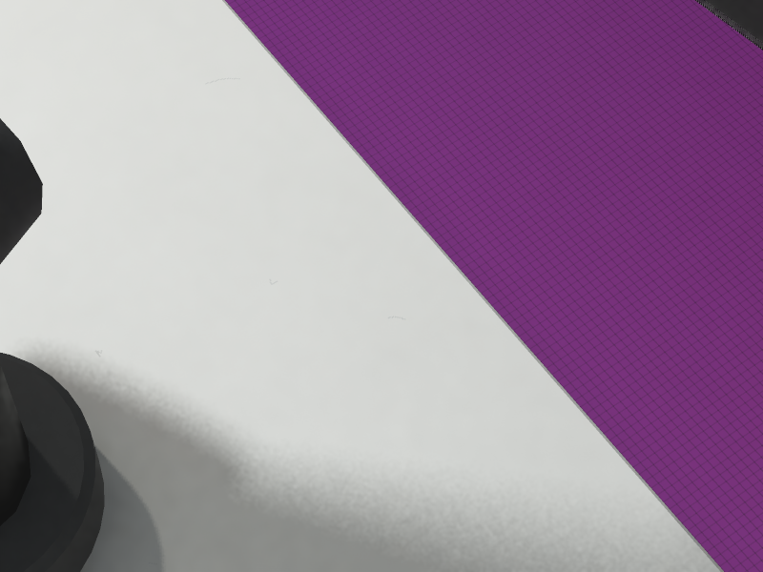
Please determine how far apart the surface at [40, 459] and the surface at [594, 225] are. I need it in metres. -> 1.312 metres
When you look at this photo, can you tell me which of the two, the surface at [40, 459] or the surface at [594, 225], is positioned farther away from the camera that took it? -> the surface at [594, 225]
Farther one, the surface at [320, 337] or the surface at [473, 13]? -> the surface at [473, 13]
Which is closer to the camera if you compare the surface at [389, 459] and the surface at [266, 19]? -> the surface at [389, 459]
